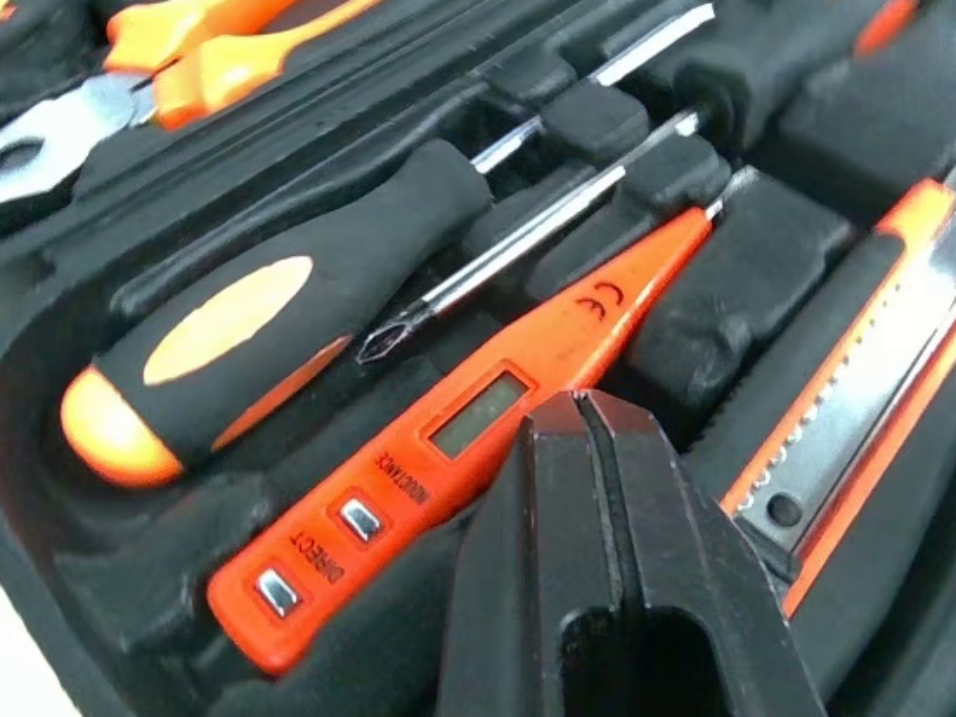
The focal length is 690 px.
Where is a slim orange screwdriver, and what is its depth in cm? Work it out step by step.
Position in the image: (475, 426)
Edges: (233, 638), (703, 210)
Size in pixels = sqrt((703 - 233)^2 + (638 - 210)^2) = 636 px
Real size ≈ 10.0 cm
Distance from the camera = focal length * real size / size in pixels = 690 * 10.0 / 636 = 10.8 cm
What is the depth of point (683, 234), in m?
0.120
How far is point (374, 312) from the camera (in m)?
0.115
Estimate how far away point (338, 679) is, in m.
0.081
